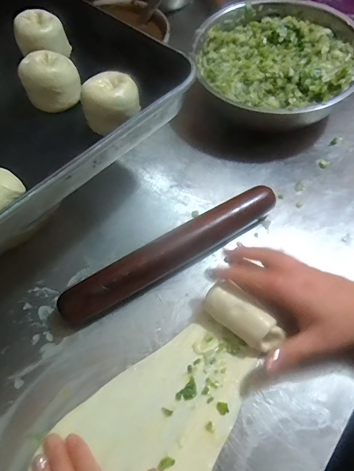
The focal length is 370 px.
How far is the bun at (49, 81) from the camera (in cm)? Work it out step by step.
Edges: (19, 79), (80, 79)
Physical span ≈ 6.8 cm
Apparent span = 80 − 19 = 61 px
Distance = focal length × physical span ÷ apparent span = 370 × 6.8 ÷ 61 = 41.2 cm
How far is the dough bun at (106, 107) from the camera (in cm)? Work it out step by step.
Edges: (85, 117), (134, 81)
Physical span ≈ 6.3 cm
Apparent span = √((134 − 85)² + (117 − 81)²) = 61 px
Distance = focal length × physical span ÷ apparent span = 370 × 6.3 ÷ 61 = 38.2 cm
